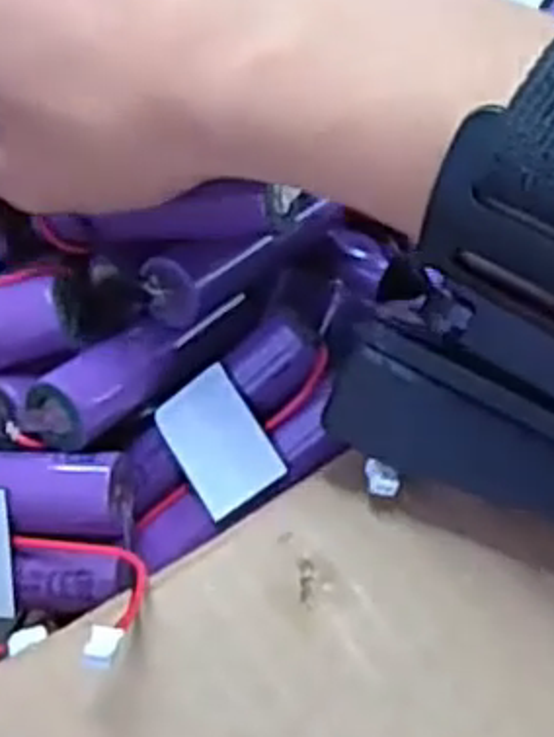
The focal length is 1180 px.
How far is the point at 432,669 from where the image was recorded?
22.9 cm

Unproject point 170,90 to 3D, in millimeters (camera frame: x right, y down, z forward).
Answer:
(-20, -52, 216)

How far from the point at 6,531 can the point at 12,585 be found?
1.3 cm

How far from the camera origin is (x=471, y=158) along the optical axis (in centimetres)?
18.9

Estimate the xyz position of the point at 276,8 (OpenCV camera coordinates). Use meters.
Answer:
(0.000, -0.066, 0.211)

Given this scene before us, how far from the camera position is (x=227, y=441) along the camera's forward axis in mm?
271

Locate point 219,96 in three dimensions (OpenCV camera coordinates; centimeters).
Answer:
(-1.0, -5.0, 21.1)

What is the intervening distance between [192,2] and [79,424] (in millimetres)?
95

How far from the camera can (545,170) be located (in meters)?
0.18

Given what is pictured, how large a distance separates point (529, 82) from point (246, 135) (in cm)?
5.2

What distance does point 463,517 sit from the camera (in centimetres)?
24.3

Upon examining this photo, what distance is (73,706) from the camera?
0.23 metres

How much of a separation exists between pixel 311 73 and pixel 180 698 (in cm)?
11.8

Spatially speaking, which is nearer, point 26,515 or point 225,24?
point 225,24

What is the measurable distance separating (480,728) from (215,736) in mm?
48

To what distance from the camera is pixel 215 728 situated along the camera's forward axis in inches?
8.82

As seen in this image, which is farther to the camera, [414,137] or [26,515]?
[26,515]

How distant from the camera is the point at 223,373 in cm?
27.3

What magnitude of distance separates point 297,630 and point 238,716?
0.78 inches

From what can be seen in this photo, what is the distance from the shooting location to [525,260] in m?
0.19
